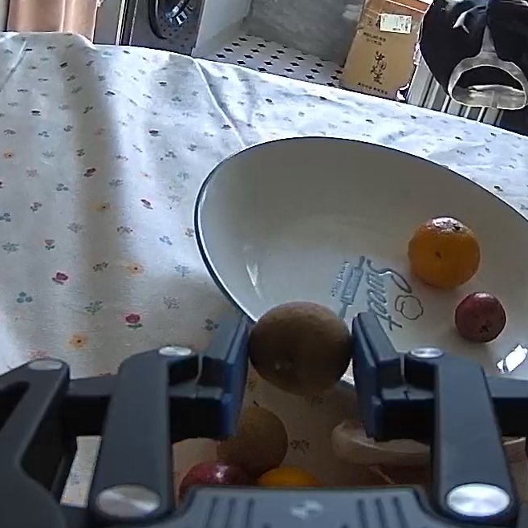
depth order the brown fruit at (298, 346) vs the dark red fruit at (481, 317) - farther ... dark red fruit
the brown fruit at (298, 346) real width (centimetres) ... 2.3
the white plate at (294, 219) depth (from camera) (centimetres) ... 33.2
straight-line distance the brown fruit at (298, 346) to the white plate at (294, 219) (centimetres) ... 20.1
